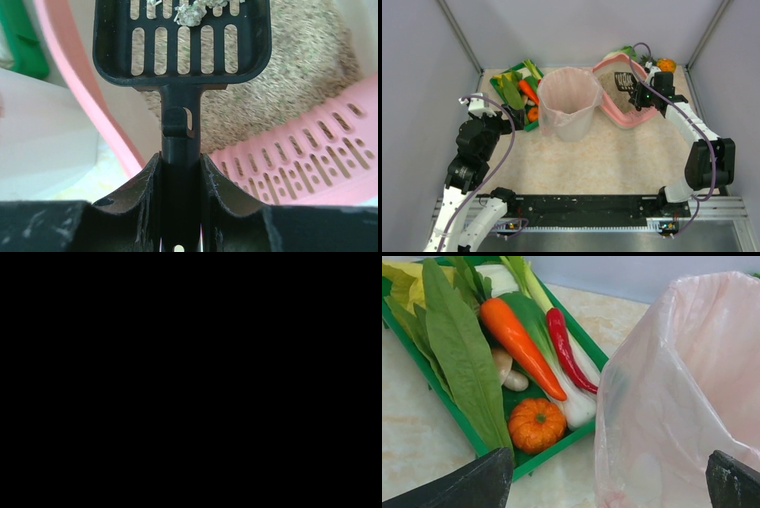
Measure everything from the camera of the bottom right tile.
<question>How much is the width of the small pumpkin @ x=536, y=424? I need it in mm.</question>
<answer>A grasp on the small pumpkin @ x=536, y=424 requires a jaw opening of about 75 mm.</answer>
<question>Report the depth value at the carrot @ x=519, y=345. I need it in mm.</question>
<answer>The camera sees the carrot @ x=519, y=345 at a depth of 455 mm.</answer>
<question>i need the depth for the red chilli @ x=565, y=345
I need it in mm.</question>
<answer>The distance between the lens and the red chilli @ x=565, y=345 is 497 mm.</answer>
